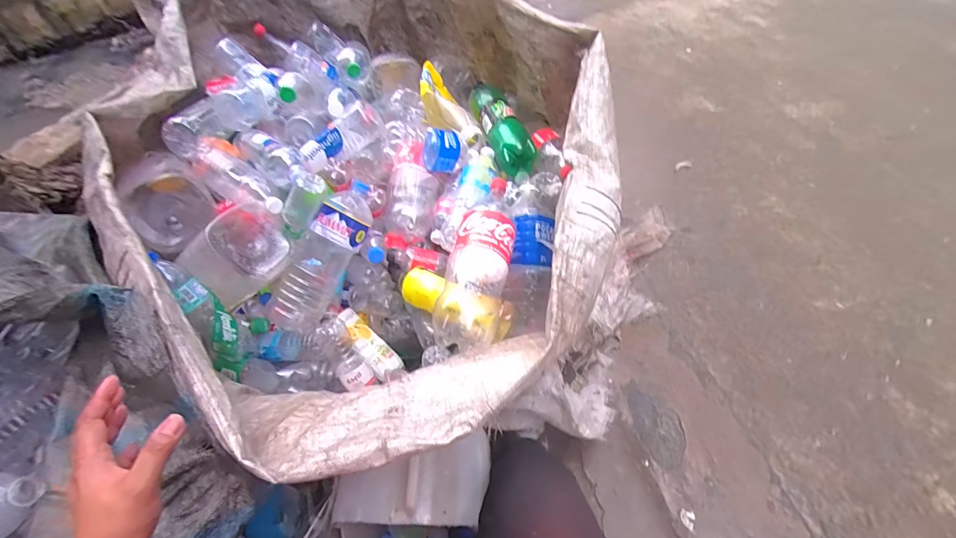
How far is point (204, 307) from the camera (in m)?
0.70
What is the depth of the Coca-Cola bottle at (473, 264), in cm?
72.5
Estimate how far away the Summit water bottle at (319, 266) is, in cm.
82.3
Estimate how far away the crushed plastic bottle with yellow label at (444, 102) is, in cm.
101.0
